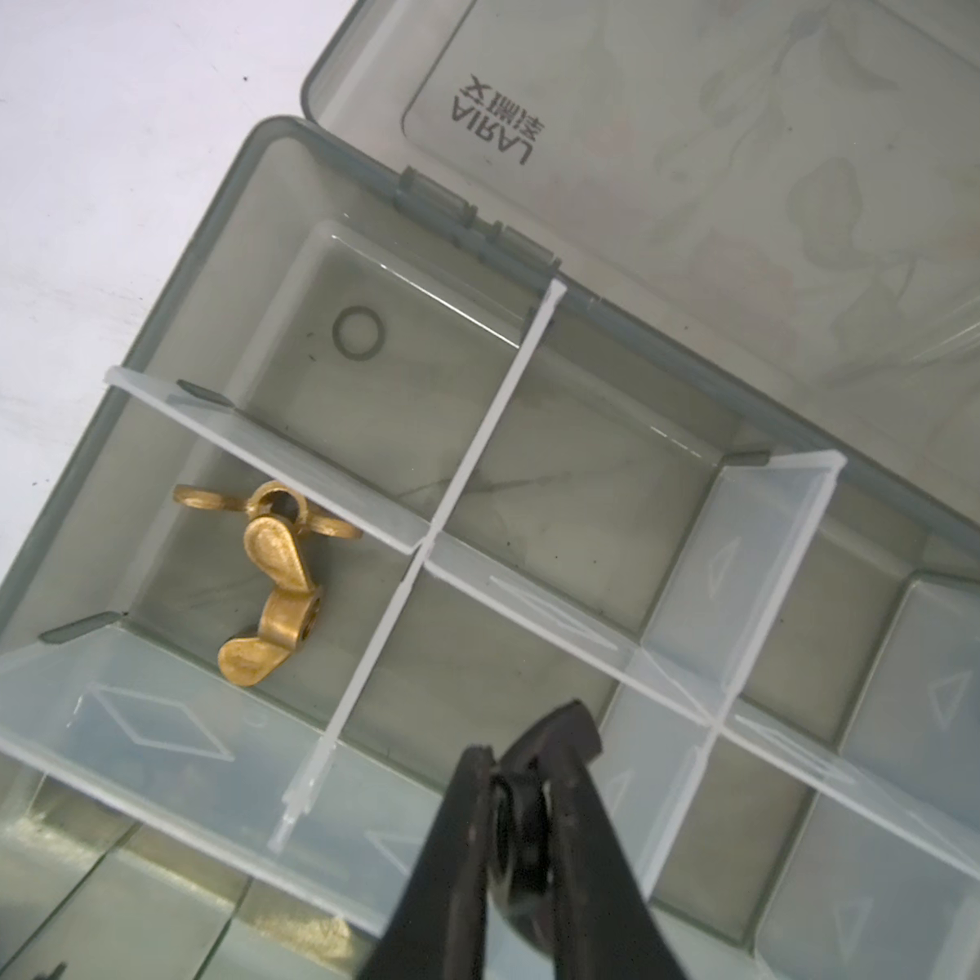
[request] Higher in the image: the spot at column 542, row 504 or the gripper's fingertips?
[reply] the spot at column 542, row 504
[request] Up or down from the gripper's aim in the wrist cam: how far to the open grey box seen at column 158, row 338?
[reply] up: 58 millimeters
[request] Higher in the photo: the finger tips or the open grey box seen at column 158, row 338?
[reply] the open grey box seen at column 158, row 338
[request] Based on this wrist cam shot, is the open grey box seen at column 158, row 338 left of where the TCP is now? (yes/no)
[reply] yes
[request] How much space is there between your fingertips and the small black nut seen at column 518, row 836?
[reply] 16 millimeters
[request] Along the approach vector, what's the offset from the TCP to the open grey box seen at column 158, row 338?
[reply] 59 millimeters
